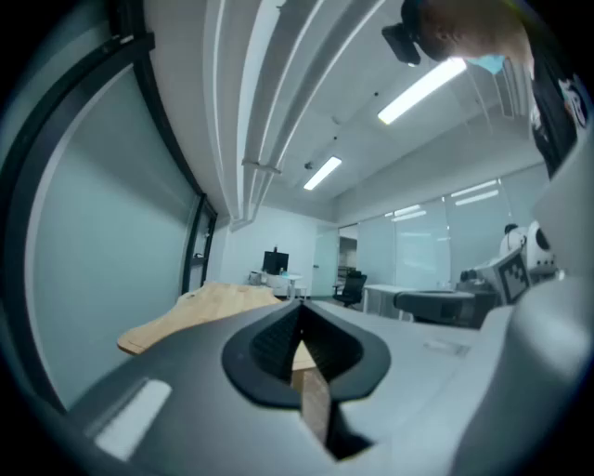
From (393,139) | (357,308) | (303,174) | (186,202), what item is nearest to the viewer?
(186,202)

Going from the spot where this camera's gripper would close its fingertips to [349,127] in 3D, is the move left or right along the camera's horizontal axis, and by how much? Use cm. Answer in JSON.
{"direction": "right", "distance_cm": 89.9}

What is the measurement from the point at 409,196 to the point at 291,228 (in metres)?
3.195

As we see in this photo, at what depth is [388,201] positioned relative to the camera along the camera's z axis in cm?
311.6

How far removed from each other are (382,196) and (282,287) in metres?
3.702

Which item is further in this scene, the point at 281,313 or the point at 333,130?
the point at 333,130

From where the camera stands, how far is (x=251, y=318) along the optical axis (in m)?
0.076

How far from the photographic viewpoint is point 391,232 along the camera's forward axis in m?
2.978

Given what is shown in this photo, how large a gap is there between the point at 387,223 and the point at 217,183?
3526 mm

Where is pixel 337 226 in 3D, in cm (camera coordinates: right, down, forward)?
(135.1, -24.4, 492.7)

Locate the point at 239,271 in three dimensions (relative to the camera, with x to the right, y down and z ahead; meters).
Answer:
(-1.548, 0.982, 3.415)

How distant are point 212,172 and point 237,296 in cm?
115.7

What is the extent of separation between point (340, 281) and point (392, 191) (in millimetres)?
3259

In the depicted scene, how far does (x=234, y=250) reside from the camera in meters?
3.467

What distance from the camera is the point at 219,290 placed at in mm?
1157

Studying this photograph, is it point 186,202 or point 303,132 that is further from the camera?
point 303,132

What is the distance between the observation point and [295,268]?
4.038m

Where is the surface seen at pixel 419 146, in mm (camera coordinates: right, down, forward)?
(2578, -1860, 2166)

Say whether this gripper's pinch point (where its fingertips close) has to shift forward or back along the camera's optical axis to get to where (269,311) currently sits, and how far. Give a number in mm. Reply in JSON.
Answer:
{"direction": "back", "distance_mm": 20}

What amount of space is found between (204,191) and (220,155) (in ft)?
1.952

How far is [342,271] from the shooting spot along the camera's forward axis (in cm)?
468.3

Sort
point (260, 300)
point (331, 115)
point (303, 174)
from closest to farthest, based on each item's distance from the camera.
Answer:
point (260, 300), point (331, 115), point (303, 174)

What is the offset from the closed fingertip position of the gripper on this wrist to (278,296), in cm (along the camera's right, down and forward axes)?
(-60.2, 175.1, 369.0)

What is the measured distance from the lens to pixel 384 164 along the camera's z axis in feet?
9.654

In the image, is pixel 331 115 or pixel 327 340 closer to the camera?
pixel 327 340

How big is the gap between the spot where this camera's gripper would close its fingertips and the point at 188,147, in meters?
1.284

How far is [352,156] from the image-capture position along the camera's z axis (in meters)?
2.886
